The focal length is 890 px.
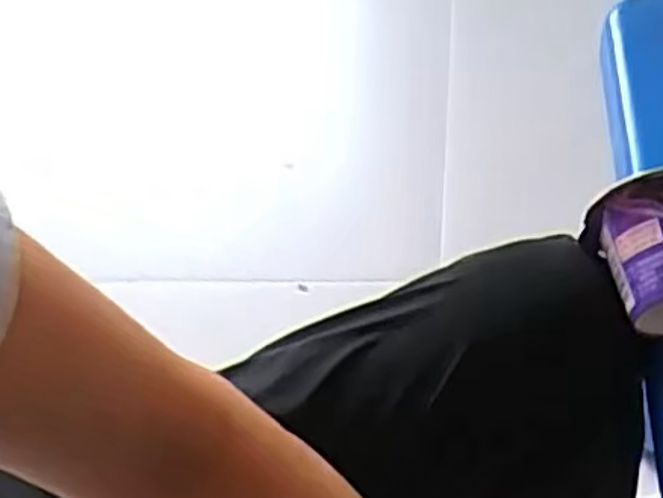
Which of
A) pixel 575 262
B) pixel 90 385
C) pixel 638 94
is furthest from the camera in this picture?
pixel 638 94

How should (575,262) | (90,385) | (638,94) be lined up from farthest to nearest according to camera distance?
(638,94)
(575,262)
(90,385)

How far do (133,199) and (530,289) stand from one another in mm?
776

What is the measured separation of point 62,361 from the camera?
32.5cm

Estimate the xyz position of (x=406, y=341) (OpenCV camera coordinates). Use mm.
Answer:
(36, 44, 420)

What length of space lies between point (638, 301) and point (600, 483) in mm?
140

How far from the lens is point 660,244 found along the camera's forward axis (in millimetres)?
391

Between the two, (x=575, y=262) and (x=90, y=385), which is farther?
(x=575, y=262)

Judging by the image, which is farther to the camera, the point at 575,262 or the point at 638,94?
the point at 638,94

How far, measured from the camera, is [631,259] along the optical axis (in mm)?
395

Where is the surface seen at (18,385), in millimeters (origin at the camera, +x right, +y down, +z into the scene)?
(-109, 48, 321)

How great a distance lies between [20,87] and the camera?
3.446ft

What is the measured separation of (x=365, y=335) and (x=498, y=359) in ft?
0.216

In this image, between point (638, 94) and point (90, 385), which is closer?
point (90, 385)

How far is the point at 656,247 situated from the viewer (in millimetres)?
391

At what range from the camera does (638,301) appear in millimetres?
390

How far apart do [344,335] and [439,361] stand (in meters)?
0.052

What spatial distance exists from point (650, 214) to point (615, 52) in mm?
244

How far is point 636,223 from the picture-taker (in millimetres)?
401

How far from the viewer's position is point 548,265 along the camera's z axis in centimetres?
42.6

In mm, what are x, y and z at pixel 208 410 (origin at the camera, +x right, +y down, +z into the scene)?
(-49, 65, 359)

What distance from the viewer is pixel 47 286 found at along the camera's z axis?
0.315 m

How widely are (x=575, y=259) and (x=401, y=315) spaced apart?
0.090 meters
